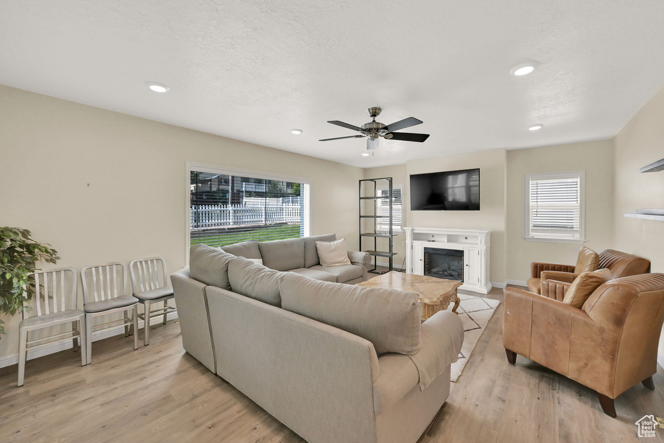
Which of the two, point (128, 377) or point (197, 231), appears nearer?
point (128, 377)

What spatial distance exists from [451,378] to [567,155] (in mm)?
4302

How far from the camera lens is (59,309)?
2.70 meters

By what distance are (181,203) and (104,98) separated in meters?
1.38

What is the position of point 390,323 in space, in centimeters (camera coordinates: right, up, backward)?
(27, -48, -130)

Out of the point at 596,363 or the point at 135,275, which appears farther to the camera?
the point at 135,275

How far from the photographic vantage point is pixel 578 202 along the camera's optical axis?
4492mm

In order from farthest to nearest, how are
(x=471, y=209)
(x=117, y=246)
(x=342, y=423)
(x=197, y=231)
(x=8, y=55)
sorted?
1. (x=471, y=209)
2. (x=197, y=231)
3. (x=117, y=246)
4. (x=8, y=55)
5. (x=342, y=423)

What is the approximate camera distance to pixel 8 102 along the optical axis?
8.10 feet

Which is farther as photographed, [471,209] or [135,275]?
[471,209]

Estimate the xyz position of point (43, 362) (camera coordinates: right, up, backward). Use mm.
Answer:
(-2647, -1295, -2555)

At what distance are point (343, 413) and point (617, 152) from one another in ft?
16.6

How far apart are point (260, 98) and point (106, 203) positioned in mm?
2047

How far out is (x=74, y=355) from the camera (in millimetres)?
2703

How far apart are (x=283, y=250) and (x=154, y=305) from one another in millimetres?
1780

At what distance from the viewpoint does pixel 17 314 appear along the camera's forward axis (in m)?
2.53

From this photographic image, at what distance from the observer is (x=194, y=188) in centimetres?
384

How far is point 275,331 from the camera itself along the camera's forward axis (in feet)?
5.27

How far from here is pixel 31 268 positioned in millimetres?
2488

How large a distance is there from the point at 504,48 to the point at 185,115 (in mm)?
3118

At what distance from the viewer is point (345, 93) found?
8.46 feet

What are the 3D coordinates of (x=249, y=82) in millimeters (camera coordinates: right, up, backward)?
(-703, 1185, -2371)

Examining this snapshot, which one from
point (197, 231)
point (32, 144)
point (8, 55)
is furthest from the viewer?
point (197, 231)
